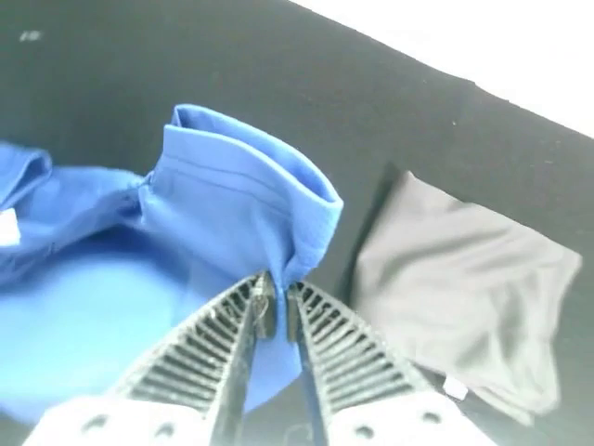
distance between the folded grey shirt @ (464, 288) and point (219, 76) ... 29 cm
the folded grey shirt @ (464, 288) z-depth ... 35 cm
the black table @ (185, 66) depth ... 40 cm
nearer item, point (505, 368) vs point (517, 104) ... point (505, 368)
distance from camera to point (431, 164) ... 41 cm
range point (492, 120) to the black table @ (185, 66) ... 31 cm
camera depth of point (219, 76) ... 40 cm
